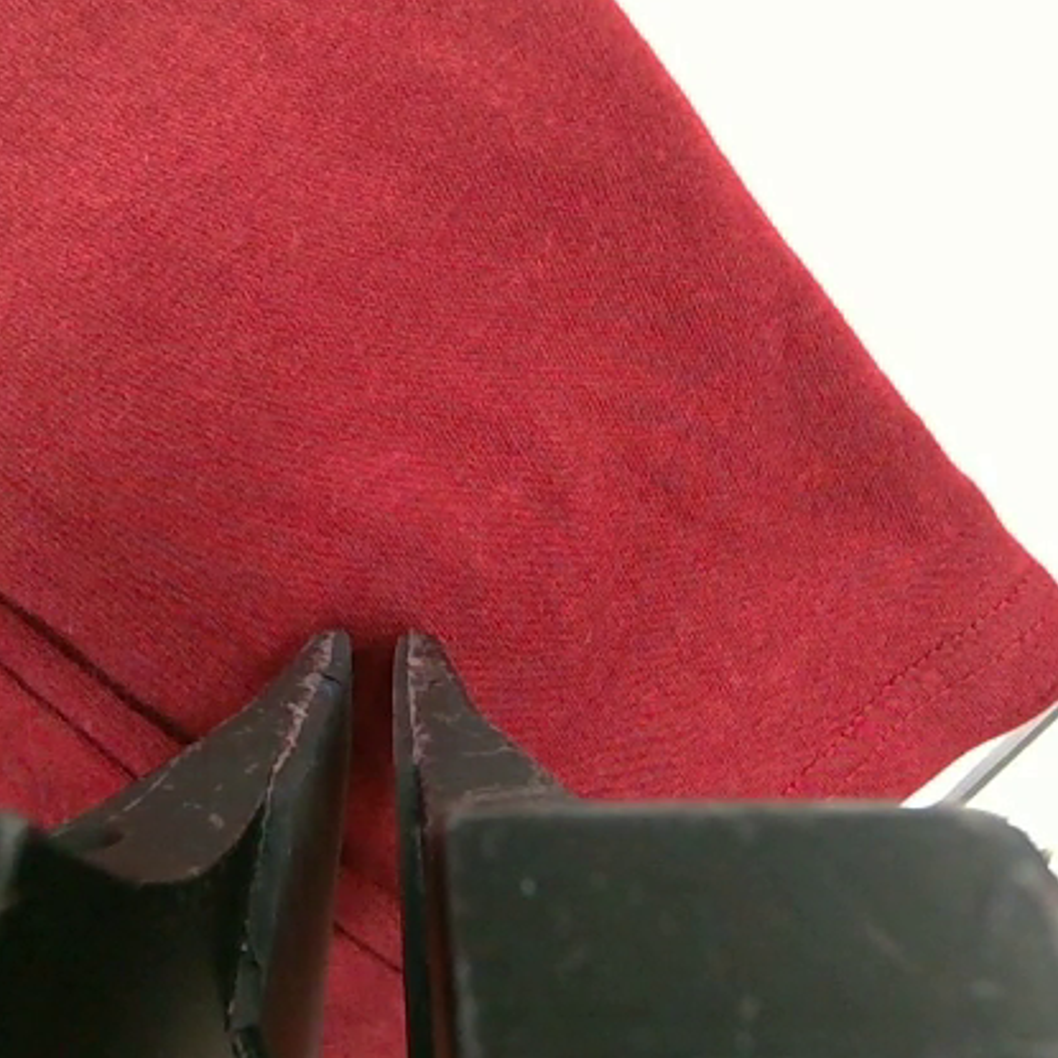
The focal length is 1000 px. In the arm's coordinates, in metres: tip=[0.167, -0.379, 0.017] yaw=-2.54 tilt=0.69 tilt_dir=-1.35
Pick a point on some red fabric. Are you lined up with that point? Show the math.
Red fabric: at (128, 304)
Spot straight below the gripper: (370, 655)
Gap right in the picture ~ -0.031 m
Gap up in the picture ~ 0.052 m
Picture right, in the arm's axes = (cos(yaw), sin(yaw)) = (cos(-2.54), sin(-2.54)) = (-0.824, -0.566)
Picture up, in the arm's axes = (-sin(yaw), cos(yaw)) = (0.566, -0.824)
Move = gap right * picture right + gap up * picture up = -0.031 * (-0.824, -0.566) + 0.052 * (0.566, -0.824) = (0.055, -0.025) m
Target = tip + move = (0.167, -0.379) + (0.055, -0.025) = (0.222, -0.404) m
Length of the move = sqrt(0.055**2 + (-0.025)**2) = 0.060 m
Lined up (within 0.02 m)? 0.060 >= 0.02, so no
